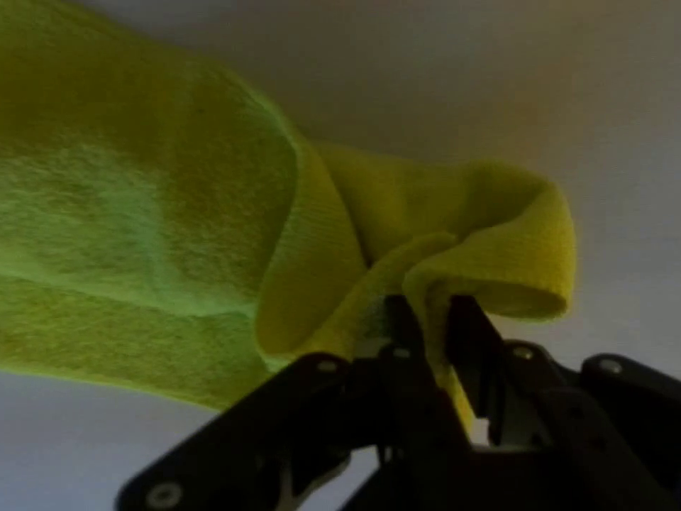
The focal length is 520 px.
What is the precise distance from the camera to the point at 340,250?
0.176 metres

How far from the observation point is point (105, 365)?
0.229 metres

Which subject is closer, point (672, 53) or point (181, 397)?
point (672, 53)

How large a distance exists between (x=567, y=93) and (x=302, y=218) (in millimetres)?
101

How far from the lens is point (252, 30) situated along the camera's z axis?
190 mm

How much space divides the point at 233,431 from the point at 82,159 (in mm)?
134

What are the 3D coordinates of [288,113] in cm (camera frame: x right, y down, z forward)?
(-2.0, -5.3, 19.6)

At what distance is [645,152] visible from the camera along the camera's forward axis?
0.182 metres

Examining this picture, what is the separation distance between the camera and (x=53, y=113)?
0.190 meters

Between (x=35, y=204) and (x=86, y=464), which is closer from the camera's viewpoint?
(x=35, y=204)

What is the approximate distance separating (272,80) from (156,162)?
0.170ft

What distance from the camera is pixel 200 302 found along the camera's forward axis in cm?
19.4

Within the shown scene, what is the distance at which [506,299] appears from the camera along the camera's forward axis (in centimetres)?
16.2

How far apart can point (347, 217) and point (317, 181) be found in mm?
16

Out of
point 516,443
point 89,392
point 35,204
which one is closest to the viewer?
point 516,443

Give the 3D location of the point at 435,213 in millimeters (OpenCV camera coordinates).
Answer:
(33, -15, 179)

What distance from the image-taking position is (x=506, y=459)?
0.093 metres

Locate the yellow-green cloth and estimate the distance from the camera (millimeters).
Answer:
[92, 235], 195 millimeters
